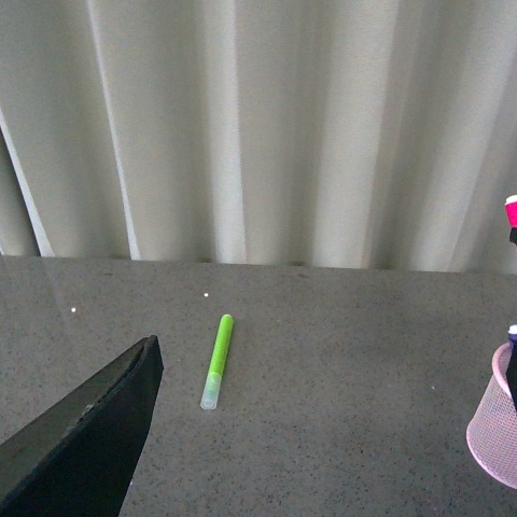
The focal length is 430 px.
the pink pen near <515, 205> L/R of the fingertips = right
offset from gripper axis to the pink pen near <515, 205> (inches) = 6.1 to the right, 1.9 down
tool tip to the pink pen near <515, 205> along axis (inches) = 8.4
